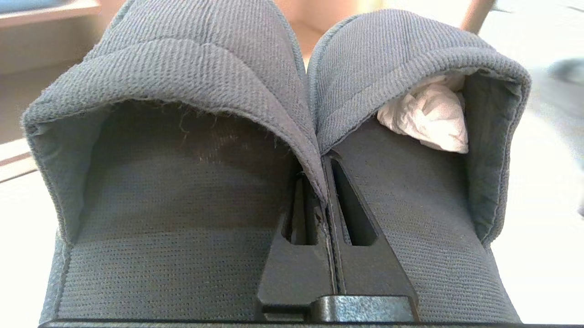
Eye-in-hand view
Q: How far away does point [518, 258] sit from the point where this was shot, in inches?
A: about 31.4 inches
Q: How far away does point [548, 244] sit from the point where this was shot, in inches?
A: about 32.8 inches
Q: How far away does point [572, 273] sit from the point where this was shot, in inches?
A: about 30.4 inches
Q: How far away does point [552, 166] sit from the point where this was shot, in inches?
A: about 38.8 inches
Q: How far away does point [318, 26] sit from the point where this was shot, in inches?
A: about 61.7 inches
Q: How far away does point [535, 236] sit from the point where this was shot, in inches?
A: about 33.5 inches
